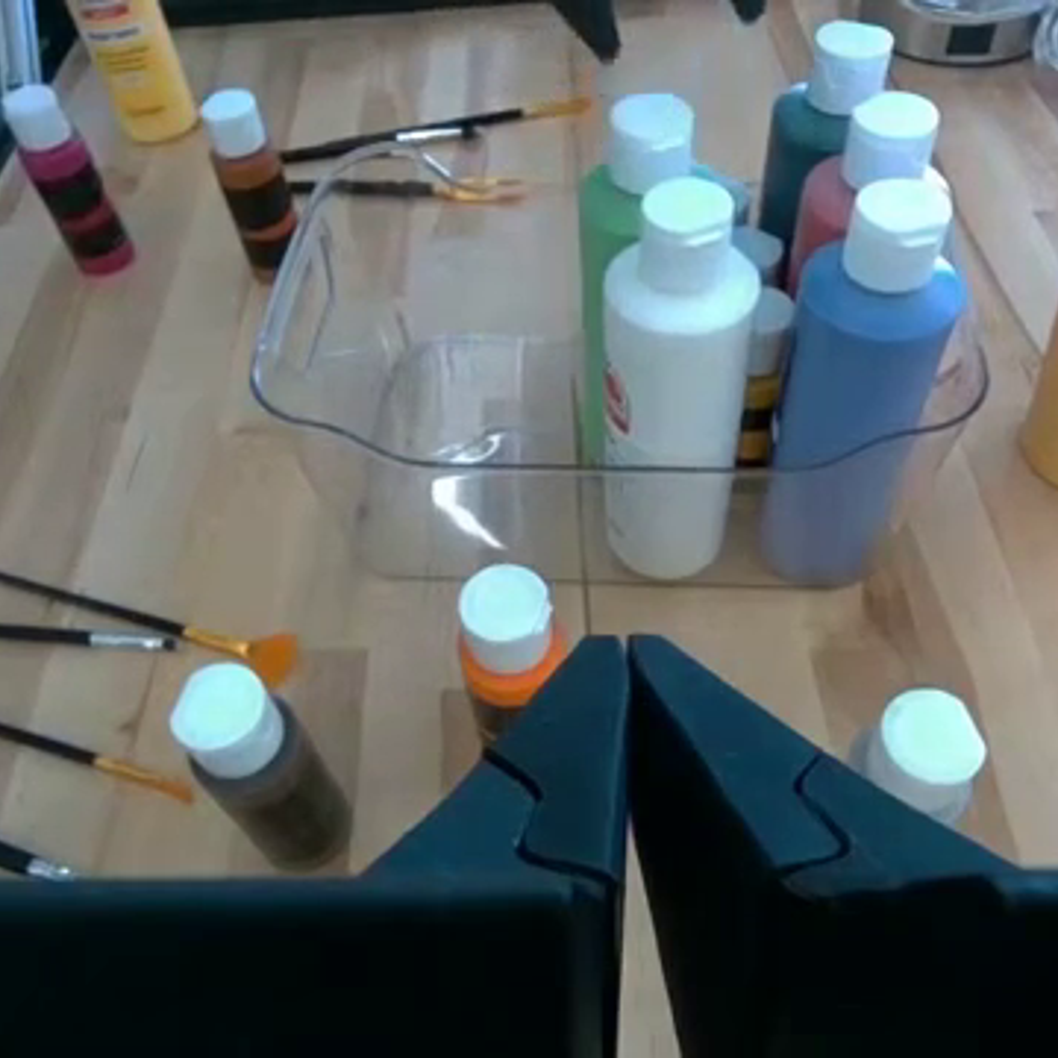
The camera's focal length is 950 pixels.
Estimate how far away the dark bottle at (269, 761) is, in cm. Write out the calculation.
Actual size ≈ 3.0 cm
Edge pixels: (217, 800), (304, 735)
Size in the image = sqrt((304 - 217)^2 + (800 - 735)^2) = 109 px
Distance from the camera = focal length * actual size / size in the image = 950 * 3.0 / 109 = 26.1 cm
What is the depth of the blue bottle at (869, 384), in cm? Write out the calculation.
Actual size ≈ 4.3 cm
Edge pixels: (794, 358), (925, 404)
Size in the image = sqrt((925 - 794)^2 + (404 - 358)^2) = 139 px
Distance from the camera = focal length * actual size / size in the image = 950 * 4.3 / 139 = 29.4 cm
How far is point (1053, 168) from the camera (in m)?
0.55
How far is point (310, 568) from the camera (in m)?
0.41
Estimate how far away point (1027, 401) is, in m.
0.45
